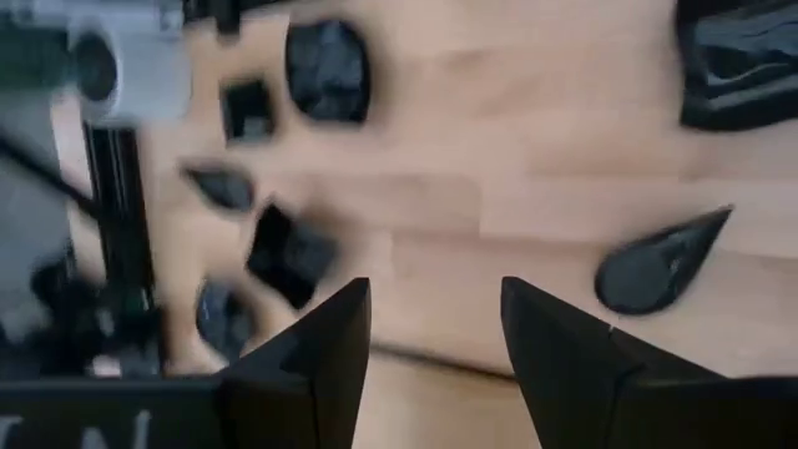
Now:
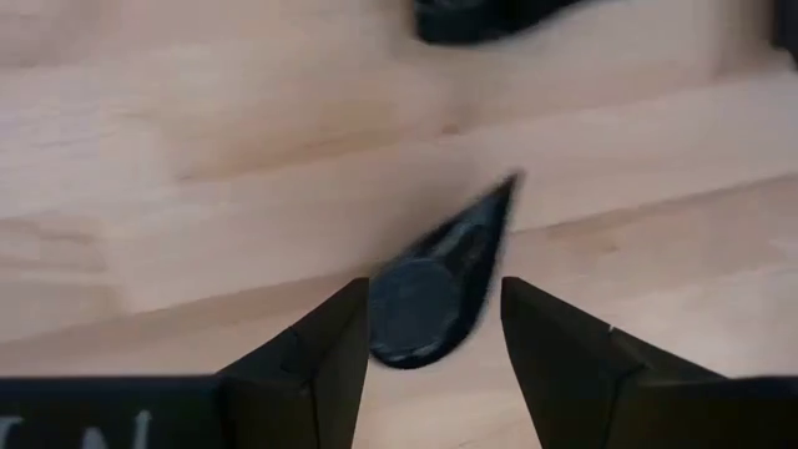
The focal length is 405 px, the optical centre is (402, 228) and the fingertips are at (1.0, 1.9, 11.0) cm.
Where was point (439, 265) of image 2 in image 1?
[657, 256]
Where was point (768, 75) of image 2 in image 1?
out of view
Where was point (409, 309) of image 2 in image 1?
[630, 278]
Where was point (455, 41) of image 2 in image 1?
[705, 128]
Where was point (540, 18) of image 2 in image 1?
[768, 123]
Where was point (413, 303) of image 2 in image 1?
[633, 275]
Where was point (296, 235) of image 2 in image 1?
[578, 215]
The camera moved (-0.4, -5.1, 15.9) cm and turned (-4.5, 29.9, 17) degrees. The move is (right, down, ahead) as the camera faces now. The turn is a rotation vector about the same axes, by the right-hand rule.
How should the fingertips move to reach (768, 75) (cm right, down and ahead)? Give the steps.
In image 1: out of view, so can't triangulate
Depth by eye ≈ 17.1 cm
Right of the camera ≈ 15.7 cm
Down from the camera ≈ -6.6 cm
From the fingertips = (right, down, depth) - fingertips = (15.7, -6.6, 17.1) - (1.0, 1.9, 11.0) = (14.7, -8.5, 6.1) cm
Between the fingers? no
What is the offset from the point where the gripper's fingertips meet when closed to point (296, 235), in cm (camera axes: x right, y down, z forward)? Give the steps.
In image 1: (578, 215)
Lens distortion: small
Without the rotation = (578, 215) rotated by (4.5, -29.9, -17) degrees = (345, 168)
Shift in y = 168 - 235 = -67 px
Pixels from centre = 168 - 228 = -60 px
Depth = (focal length × move down - pixels from centre × move ahead) / shift = (405 × (-5.1) - (-60) × 15.9) / (-67) = (-2065.5 - (-954)) / (-67) = -1111.5 / (-67) = 16.6 cm
Right of the camera = (x - centre x) × depth / focal length = (296 - 402) × 16.6 / 405 = -4.3 cm
Down from the camera = (y - centre y) × depth / focal length = (235 - 228) × 16.6 / 405 = 0.3 cm
From the fingertips = (right, down, depth) - fingertips = (-4.3, 0.3, 16.6) - (1.0, 1.9, 11.0) = (-5.3, -1.6, 5.6) cm
Between the fingers? no
